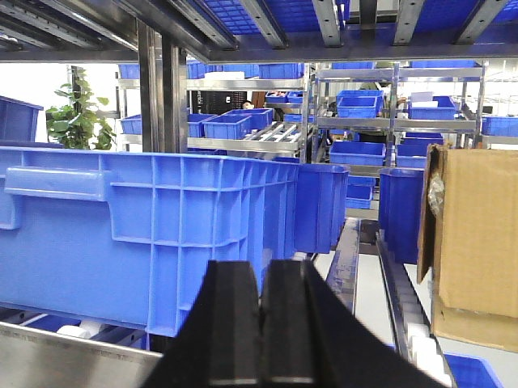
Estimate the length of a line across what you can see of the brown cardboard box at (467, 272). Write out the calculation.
Real size: about 19.0 cm
Edges: (467, 149), (467, 341)
Apparent size = 341 - 149 = 192 px
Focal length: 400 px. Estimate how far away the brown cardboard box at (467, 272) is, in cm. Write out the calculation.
Distance = focal length * real size / apparent size = 400 * 19.0 / 192 = 39.6 cm
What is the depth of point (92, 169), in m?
0.357
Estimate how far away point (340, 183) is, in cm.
77.5
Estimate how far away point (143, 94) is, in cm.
102.6
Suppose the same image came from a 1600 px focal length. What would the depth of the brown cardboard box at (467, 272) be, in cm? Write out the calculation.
Distance = focal length * real size / apparent size = 1600 * 19.0 / 192 = 158.3 cm
